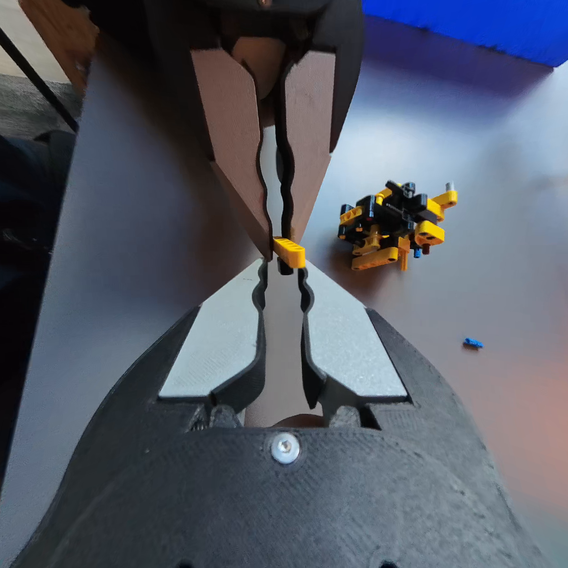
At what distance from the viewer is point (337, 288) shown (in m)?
0.107

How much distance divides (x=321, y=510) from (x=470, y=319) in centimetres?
22.3

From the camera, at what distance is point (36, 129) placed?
3.041 ft

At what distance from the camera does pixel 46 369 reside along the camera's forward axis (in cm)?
14.3

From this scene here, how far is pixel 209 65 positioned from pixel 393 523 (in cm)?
15.5

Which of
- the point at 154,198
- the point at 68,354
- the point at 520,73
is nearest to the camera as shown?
the point at 68,354

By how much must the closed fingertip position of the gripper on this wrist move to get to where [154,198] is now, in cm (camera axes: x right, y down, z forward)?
(-9.5, -4.9, 2.3)

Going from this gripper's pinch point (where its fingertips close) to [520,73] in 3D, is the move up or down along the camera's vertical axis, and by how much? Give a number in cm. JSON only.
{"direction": "up", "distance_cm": 23.8}

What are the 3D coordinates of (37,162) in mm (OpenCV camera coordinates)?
(-317, -156, 307)

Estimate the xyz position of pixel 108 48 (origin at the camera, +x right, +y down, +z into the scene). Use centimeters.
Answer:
(-14.1, -19.0, 19.2)

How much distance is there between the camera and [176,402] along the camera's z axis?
6.2cm

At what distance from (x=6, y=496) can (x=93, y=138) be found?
22.7 centimetres

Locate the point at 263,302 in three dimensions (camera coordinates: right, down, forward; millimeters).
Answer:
(-10, 9, 115)

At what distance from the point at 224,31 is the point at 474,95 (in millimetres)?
302

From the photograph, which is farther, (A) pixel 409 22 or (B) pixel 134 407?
(A) pixel 409 22

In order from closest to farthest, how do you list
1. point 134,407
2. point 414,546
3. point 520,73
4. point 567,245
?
point 414,546, point 134,407, point 567,245, point 520,73

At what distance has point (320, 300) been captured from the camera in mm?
99

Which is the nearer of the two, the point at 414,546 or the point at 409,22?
the point at 414,546

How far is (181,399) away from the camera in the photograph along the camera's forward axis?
63 millimetres

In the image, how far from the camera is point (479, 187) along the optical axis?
236 millimetres

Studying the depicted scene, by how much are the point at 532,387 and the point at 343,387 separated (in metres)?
0.242

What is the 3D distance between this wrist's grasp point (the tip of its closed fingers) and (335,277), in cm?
5.6

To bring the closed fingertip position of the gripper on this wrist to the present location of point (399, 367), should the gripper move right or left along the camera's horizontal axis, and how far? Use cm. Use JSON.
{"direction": "right", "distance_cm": 3.5}

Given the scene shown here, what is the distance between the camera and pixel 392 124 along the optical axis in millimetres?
232

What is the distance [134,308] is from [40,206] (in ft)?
0.745

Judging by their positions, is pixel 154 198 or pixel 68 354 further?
pixel 154 198

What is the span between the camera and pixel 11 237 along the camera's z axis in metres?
0.223
